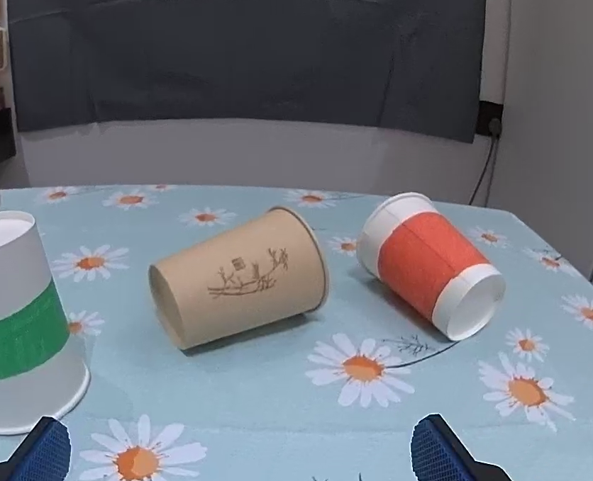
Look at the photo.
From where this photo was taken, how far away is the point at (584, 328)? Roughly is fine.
About 299 mm.
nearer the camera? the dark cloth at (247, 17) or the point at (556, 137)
The point at (556, 137).
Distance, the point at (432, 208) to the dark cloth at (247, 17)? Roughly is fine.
About 777 mm.
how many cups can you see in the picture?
there are three cups.
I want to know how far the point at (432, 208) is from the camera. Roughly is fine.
About 302 mm.
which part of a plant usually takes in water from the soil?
the roots
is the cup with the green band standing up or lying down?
it's standing upside down on its rim.
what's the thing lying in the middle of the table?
a brown paper cup
